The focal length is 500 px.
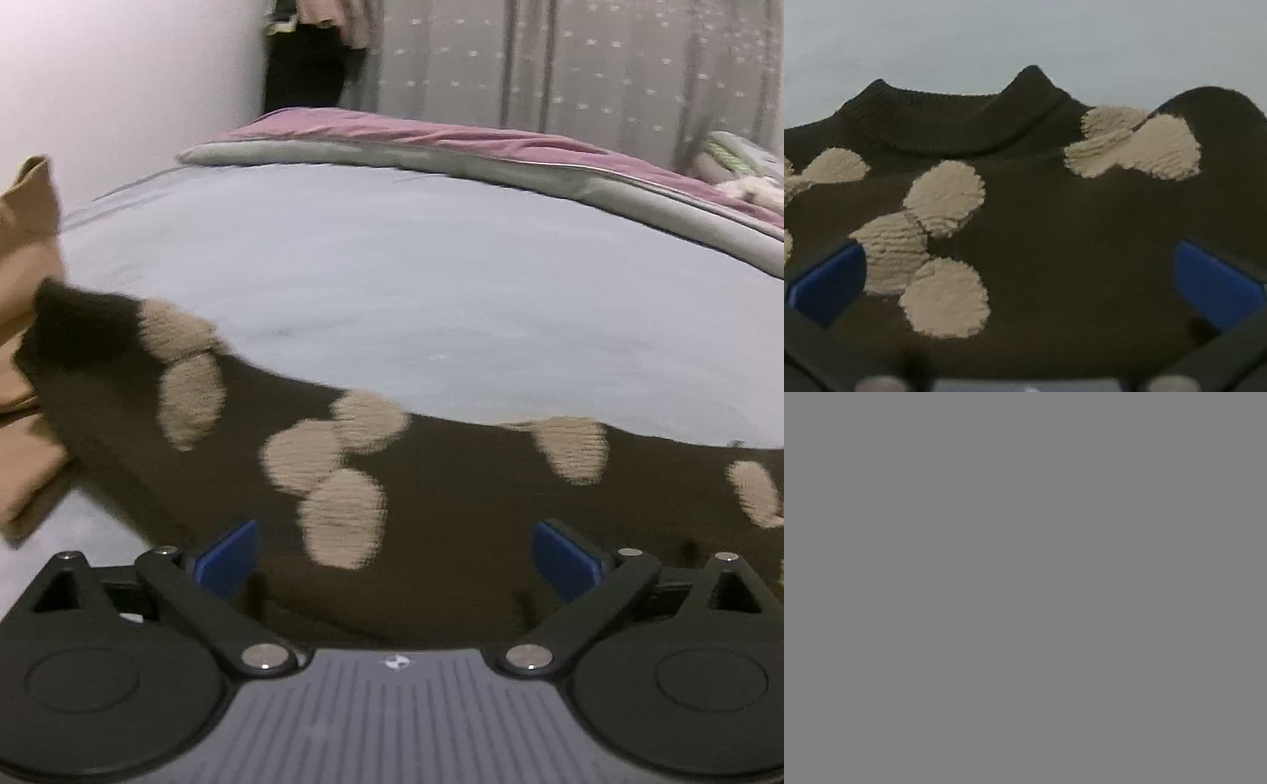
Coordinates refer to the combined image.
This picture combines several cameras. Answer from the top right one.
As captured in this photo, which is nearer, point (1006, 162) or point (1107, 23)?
point (1006, 162)

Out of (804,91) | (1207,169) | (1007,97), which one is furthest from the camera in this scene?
(804,91)

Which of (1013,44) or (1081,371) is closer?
(1081,371)

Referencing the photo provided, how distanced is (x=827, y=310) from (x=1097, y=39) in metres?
0.34

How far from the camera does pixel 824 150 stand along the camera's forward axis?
0.994 ft

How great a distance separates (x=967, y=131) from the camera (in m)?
0.30

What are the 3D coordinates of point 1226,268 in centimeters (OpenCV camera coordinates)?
(4.6, 1.8, 10.6)

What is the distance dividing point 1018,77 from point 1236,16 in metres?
0.23

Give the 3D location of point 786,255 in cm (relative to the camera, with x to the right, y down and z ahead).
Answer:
(-12.3, 3.4, 23.5)

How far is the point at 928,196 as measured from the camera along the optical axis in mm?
230

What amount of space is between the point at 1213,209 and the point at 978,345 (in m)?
0.11

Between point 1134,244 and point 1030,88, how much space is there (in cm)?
13.2

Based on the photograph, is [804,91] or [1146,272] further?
[804,91]

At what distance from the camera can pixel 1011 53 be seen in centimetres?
39.9

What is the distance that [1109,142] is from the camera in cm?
26.5

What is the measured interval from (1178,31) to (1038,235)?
26.2 cm

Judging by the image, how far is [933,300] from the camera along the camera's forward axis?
0.677 feet

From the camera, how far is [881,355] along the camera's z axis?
19.1cm

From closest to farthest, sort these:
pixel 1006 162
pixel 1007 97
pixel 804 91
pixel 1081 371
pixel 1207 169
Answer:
pixel 1081 371, pixel 1207 169, pixel 1006 162, pixel 1007 97, pixel 804 91

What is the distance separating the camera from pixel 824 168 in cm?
29.2

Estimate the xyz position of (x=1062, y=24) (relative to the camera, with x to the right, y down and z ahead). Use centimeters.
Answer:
(3.3, -15.4, 42.7)

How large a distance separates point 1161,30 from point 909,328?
320mm

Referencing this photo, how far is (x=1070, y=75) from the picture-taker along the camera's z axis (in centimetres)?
35.7
